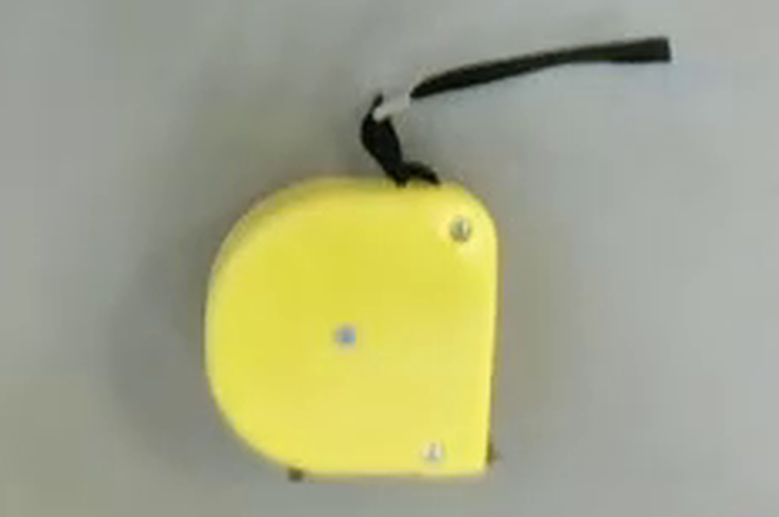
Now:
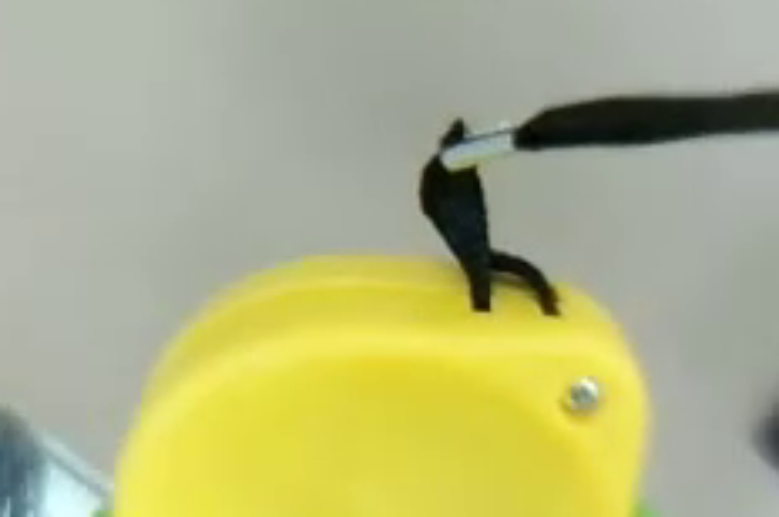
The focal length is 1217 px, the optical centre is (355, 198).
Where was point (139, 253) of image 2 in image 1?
out of view
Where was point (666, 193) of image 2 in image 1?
out of view
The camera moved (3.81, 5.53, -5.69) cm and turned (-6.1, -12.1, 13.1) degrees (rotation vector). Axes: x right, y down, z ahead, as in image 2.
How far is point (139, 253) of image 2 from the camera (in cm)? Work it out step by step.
In image 1: out of view, so can't triangulate
Depth by eye ≈ 33.4 cm
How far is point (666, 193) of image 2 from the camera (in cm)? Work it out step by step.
In image 1: out of view, so can't triangulate
Depth by eye ≈ 32.4 cm
